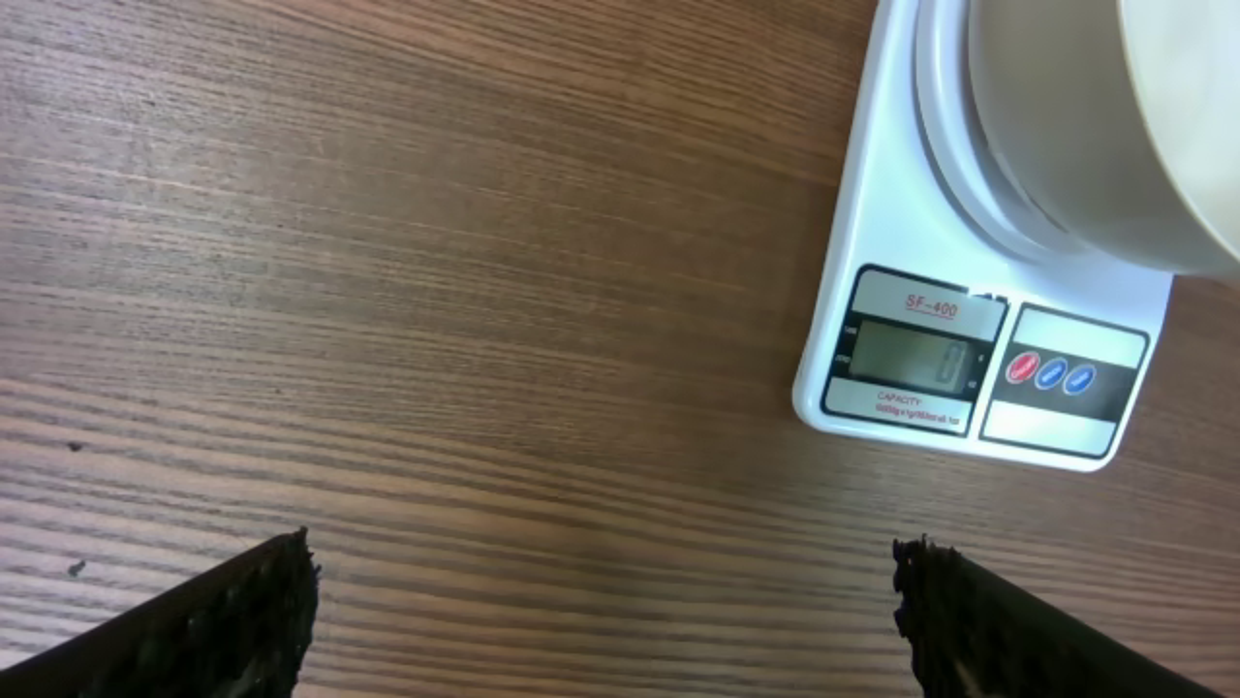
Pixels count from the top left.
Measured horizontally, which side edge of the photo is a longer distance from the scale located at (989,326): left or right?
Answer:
left
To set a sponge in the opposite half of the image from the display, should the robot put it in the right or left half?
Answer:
left
